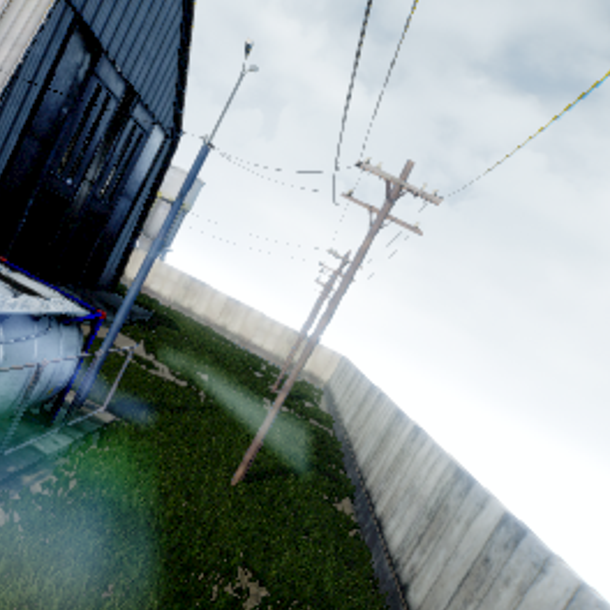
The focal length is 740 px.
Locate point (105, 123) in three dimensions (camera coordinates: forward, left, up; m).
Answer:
(34.85, 9.62, 8.51)

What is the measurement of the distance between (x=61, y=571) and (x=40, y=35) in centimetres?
2126

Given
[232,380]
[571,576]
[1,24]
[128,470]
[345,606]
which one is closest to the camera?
[571,576]

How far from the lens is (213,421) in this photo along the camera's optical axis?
2693 centimetres

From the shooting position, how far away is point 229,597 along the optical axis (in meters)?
12.6

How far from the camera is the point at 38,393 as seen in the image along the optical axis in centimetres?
1444

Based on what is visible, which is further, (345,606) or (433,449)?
(433,449)

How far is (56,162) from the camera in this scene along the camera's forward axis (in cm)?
3139

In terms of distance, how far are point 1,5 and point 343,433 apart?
85.0ft

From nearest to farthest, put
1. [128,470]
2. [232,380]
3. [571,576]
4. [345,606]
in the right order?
[571,576] → [345,606] → [128,470] → [232,380]

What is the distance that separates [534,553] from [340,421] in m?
32.3

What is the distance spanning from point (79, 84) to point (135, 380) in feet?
44.5

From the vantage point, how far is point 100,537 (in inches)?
480

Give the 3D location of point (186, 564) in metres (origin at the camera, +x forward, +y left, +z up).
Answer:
(13.08, 2.21, -4.81)

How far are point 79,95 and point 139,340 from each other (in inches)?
509

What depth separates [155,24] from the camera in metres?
35.8

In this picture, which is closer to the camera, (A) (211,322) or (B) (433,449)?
(B) (433,449)

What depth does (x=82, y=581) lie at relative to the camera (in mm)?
9995

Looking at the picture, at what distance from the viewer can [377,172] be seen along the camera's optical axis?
2026 centimetres

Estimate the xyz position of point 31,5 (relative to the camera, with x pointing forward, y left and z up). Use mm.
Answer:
(24806, 9360, 10068)

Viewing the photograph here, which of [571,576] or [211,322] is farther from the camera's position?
[211,322]

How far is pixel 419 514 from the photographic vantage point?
1874 cm

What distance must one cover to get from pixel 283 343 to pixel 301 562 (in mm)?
53301
